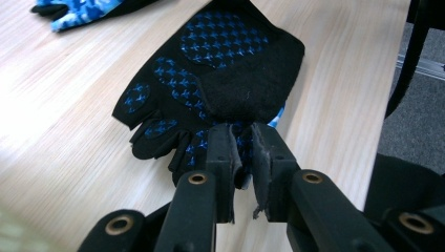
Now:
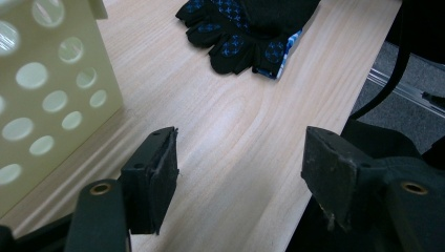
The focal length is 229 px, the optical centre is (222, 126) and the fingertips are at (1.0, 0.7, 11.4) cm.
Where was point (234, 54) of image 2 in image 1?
[205, 161]
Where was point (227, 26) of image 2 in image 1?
[186, 120]
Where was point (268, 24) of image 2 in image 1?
[235, 110]
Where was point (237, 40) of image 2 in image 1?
[205, 138]
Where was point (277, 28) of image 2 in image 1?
[250, 113]
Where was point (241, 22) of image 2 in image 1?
[205, 111]
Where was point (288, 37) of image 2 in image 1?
[267, 124]
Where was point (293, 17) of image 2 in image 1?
[271, 92]
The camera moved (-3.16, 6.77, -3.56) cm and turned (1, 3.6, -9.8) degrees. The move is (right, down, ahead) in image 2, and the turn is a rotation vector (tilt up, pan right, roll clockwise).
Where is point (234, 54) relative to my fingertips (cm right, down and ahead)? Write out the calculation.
Match in image 1: (205, 161)
Lens distortion: small
Without the rotation = (205, 161) rotated by (-1, -3.6, 9.8) degrees = (184, 161)
Parallax in y = 161 − 54 = 107 px
Pixels from centre = 161 − 126 = 35 px
Depth = (focal length × move down − pixels from centre × move ahead) ÷ parallax = (229 × 6.77 − 35 × (-3.56)) ÷ 107 = (1550.33 − (-124.6)) ÷ 107 = 1674.93 ÷ 107 = 15.7 cm
Right of the camera = (x − centre x) × depth ÷ focal length = (234 − 222) × 15.7 ÷ 229 = 0.8 cm
Down from the camera = (y − centre y) × depth ÷ focal length = (54 − 126) × 15.7 ÷ 229 = -4.9 cm
From the fingertips = (right, down, depth) − fingertips = (0.8, -4.9, 15.7) − (1.0, 0.7, 11.4) = (-0.2, -5.6, 4.3) cm
Is that point where the fingertips would close? no
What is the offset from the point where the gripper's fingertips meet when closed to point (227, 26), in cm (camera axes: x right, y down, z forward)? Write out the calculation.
Match in image 1: (186, 120)
Lens distortion: small
Without the rotation = (186, 120) rotated by (-1, -3.6, 9.8) degrees = (172, 117)
Parallax in y = 117 − 26 = 91 px
Pixels from centre = 117 − 126 = -9 px
Depth = (focal length × move down − pixels from centre × move ahead) ÷ parallax = (229 × 6.77 − (-9) × (-3.56)) ÷ 91 = (1550.33 − 32.04) ÷ 91 = 1518.29 ÷ 91 = 16.7 cm
Right of the camera = (x − centre x) × depth ÷ focal length = (227 − 222) × 16.7 ÷ 229 = 0.4 cm
Down from the camera = (y − centre y) × depth ÷ focal length = (26 − 126) × 16.7 ÷ 229 = -7.3 cm
From the fingertips = (right, down, depth) − fingertips = (0.4, -7.3, 16.7) − (1.0, 0.7, 11.4) = (-0.6, -8.0, 5.3) cm
Is that point where the fingertips would close? no
